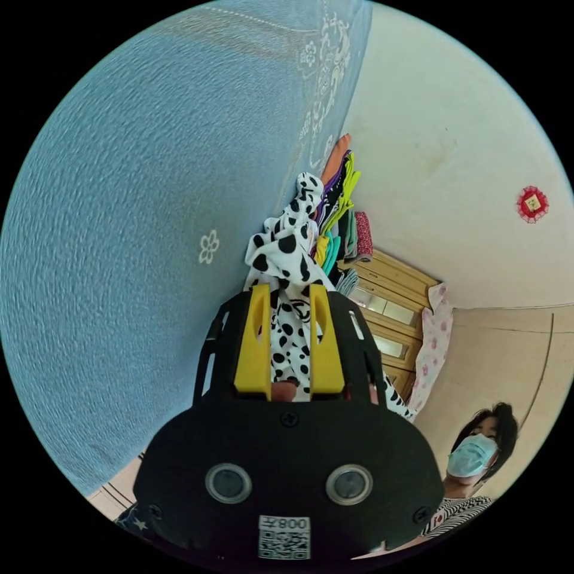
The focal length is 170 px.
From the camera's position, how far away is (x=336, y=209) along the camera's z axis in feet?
2.079

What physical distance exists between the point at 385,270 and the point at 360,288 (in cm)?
37.5

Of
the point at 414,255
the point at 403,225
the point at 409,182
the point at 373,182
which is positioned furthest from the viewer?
the point at 414,255

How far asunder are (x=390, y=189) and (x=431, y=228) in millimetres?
495

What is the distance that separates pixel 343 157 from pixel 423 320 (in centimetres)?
185.6

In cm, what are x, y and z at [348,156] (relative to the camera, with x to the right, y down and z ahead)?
(27.8, -64.5, 61.6)

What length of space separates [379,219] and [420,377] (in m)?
1.794

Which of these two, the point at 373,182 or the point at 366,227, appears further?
the point at 366,227

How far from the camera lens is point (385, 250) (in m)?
1.686

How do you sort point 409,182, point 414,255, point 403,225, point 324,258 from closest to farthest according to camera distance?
1. point 324,258
2. point 409,182
3. point 403,225
4. point 414,255

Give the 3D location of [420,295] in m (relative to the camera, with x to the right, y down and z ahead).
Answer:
(1.531, 0.040, 1.621)

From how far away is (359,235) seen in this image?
1145 mm

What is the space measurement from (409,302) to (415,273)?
36.3 cm

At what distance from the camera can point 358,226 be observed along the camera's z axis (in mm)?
1155

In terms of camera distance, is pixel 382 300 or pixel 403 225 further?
pixel 382 300

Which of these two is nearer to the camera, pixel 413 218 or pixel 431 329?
pixel 413 218

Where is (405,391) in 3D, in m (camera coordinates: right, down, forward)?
(1.406, 1.211, 1.525)

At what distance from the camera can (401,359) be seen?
162.2cm

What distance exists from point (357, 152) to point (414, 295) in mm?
1628

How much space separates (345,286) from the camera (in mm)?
1018

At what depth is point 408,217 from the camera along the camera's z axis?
1.018 metres

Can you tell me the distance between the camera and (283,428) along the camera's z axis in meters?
0.044
